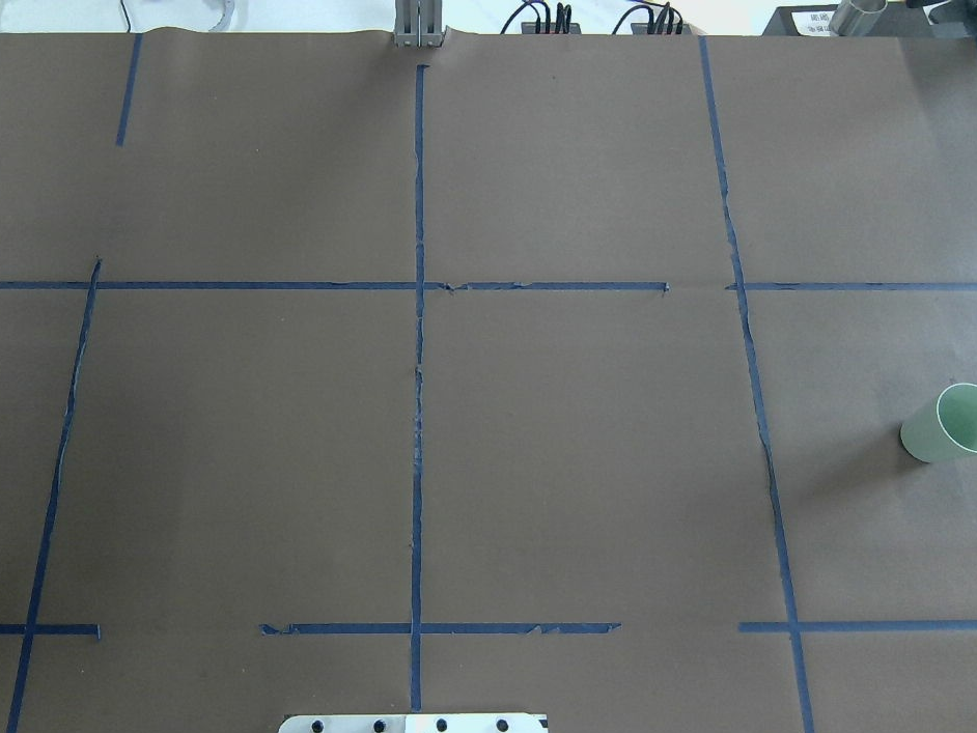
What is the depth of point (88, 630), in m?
0.756
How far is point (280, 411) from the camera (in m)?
0.844
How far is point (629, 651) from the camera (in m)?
0.754
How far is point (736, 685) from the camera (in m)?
0.736
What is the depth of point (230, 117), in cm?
98.4
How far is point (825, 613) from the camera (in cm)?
76.4
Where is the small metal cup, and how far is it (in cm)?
(847, 20), 107.7 cm
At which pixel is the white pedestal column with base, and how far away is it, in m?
(358, 729), 0.710 m
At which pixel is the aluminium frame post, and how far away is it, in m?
(417, 23), 0.989 m
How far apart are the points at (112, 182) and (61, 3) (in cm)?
48.9
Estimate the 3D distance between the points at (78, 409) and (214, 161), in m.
0.366
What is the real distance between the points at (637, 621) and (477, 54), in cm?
77.6
